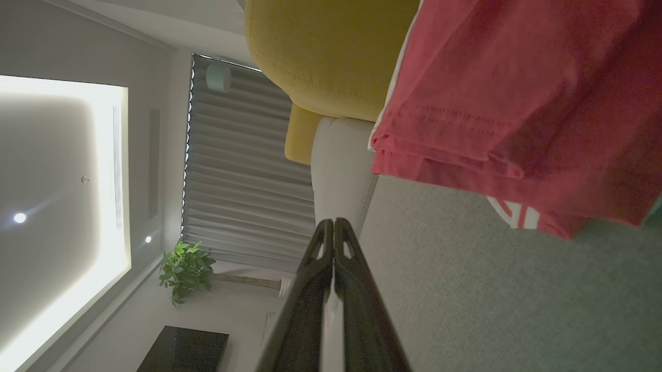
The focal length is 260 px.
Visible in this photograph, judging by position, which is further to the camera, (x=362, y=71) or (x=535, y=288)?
(x=362, y=71)

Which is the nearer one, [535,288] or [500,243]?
[535,288]

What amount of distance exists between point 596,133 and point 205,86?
407.3 cm

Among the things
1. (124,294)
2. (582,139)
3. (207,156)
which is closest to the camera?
(582,139)

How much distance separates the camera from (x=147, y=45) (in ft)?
8.756

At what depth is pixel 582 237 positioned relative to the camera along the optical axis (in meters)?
0.120

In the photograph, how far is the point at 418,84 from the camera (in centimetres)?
13.5

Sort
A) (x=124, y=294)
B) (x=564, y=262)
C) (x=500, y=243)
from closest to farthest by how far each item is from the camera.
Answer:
1. (x=564, y=262)
2. (x=500, y=243)
3. (x=124, y=294)

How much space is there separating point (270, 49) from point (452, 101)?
453 mm

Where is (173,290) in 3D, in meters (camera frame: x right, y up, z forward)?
(-2.008, -1.069, 3.202)

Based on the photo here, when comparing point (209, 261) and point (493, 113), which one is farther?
point (209, 261)

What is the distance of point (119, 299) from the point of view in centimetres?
297.5

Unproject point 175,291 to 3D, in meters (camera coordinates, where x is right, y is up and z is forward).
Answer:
(-1.982, -1.079, 3.192)

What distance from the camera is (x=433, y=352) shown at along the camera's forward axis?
0.654ft

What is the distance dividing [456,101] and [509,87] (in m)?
0.022

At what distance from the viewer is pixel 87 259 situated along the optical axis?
2.389 metres

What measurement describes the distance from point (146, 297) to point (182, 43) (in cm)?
297.7

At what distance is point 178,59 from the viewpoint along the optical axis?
3.166m

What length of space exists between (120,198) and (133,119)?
34.48 inches

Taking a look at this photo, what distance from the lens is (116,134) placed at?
2.432 metres

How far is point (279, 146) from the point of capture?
372.7cm

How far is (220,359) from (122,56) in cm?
316.6

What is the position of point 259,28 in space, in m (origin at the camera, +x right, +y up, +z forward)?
(-0.130, 0.322, 0.454)
